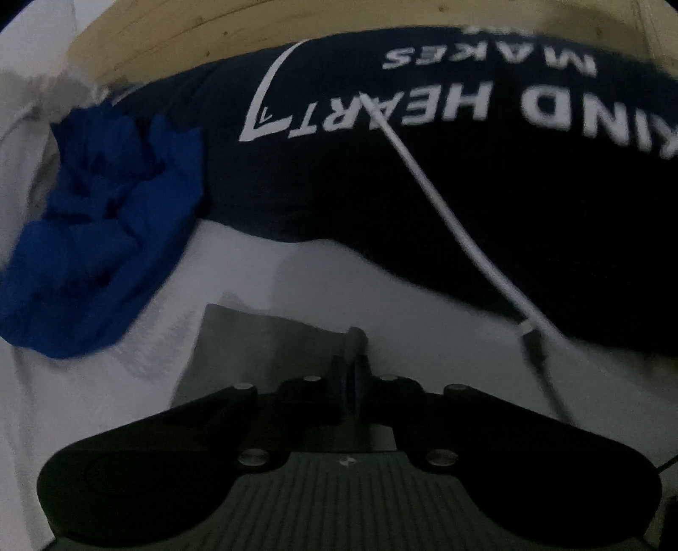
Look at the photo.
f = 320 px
Of the two, the crumpled bright blue garment located at (101, 229) and point (269, 65), which is closest to the camera? Answer: The crumpled bright blue garment located at (101, 229) is in front.
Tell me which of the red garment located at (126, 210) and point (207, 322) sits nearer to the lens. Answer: There isn't a red garment in this view.
What's the distance from my viewpoint to point (324, 240)? Answer: Around 0.222 m.
Is point (257, 158) nearer than 0.58 m to the camera or not? Answer: yes
